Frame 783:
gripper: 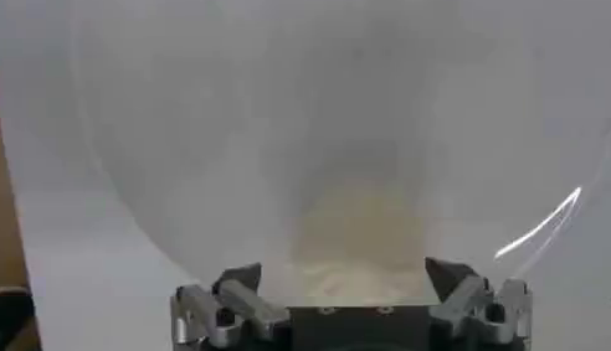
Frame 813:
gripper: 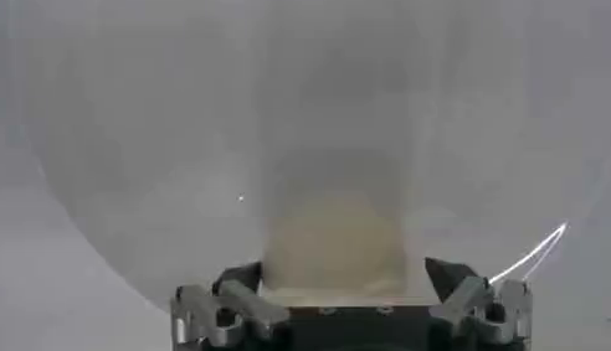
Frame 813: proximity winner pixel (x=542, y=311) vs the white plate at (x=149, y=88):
the white plate at (x=149, y=88)
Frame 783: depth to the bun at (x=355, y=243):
0.260 m
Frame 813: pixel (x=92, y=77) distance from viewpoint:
0.206 m
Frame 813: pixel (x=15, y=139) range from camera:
0.222 m
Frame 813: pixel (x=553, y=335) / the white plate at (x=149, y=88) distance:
0.293 m
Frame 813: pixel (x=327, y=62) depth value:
0.218 m
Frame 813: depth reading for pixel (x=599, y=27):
0.208 m
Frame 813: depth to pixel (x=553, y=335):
0.260 m
